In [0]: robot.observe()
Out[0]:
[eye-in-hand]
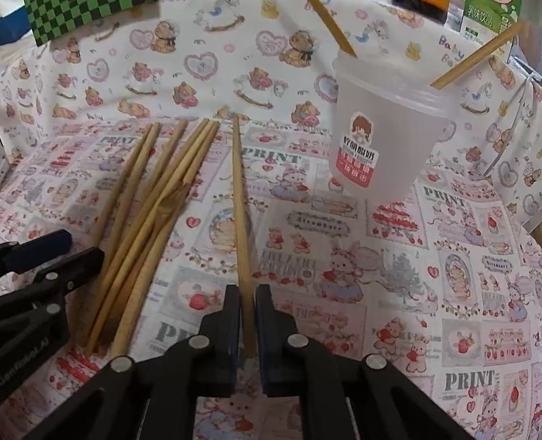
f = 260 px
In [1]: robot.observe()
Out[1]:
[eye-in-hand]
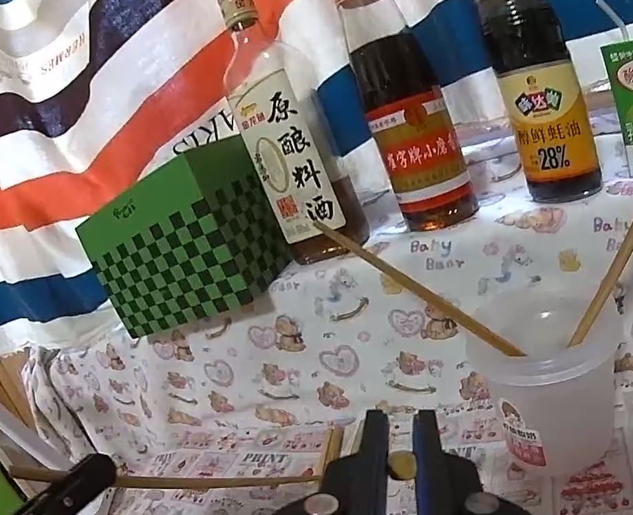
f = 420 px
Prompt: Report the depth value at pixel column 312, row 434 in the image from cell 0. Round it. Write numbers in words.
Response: four centimetres

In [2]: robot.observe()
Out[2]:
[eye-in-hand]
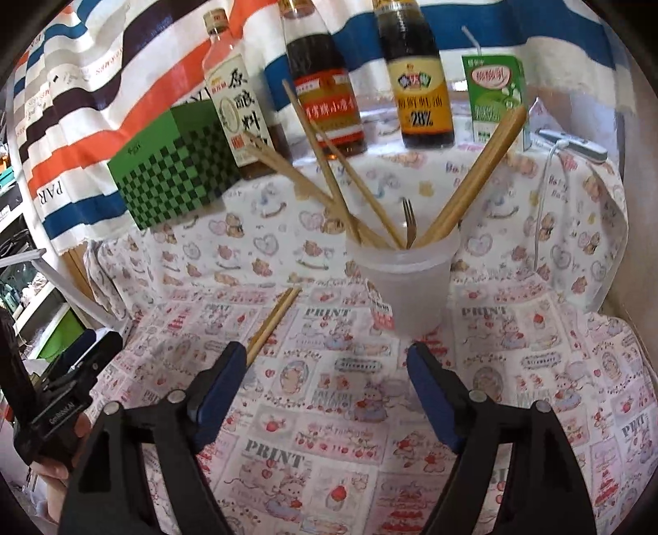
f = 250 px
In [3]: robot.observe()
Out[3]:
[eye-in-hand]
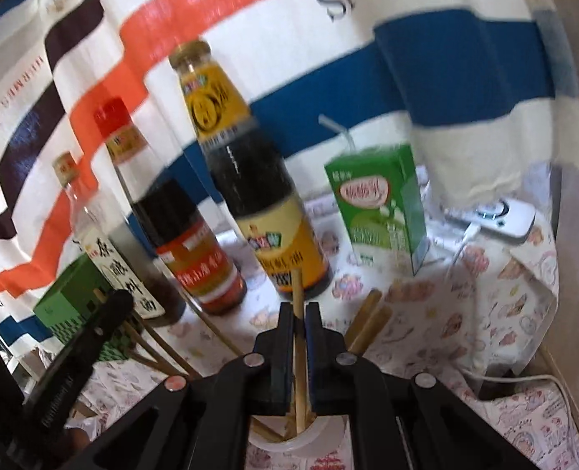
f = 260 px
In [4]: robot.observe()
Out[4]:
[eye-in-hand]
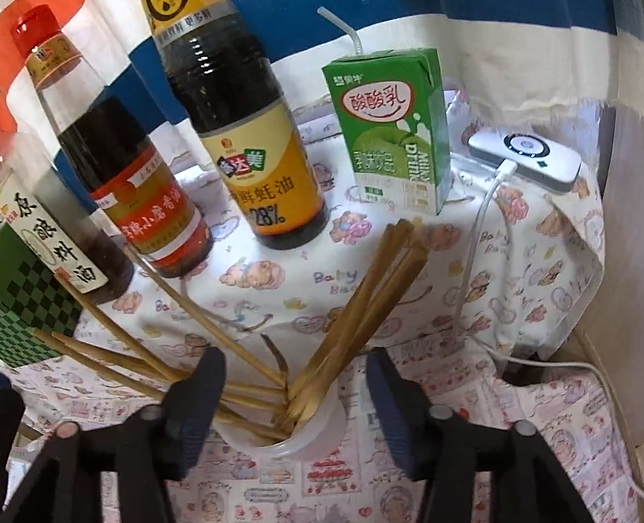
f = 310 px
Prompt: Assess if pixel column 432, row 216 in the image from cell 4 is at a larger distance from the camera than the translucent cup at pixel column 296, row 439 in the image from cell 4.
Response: yes

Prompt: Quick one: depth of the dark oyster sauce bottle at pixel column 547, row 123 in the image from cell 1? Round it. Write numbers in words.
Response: twenty-four centimetres

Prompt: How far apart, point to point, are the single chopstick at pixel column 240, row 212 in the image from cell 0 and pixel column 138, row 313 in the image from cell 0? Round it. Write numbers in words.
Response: nine centimetres

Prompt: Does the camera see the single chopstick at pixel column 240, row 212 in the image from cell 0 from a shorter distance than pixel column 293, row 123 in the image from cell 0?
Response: yes

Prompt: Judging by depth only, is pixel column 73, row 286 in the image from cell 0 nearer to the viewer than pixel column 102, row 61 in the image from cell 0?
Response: yes

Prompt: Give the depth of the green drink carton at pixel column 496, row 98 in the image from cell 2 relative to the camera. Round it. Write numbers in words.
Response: seventeen centimetres

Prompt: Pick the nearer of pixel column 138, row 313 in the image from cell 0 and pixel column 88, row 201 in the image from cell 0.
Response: pixel column 138, row 313 in the image from cell 0

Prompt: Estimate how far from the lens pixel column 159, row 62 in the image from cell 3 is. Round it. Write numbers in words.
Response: sixteen centimetres

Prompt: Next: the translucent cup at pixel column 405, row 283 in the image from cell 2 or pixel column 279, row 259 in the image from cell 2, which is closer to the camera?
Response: the translucent cup at pixel column 405, row 283 in the image from cell 2

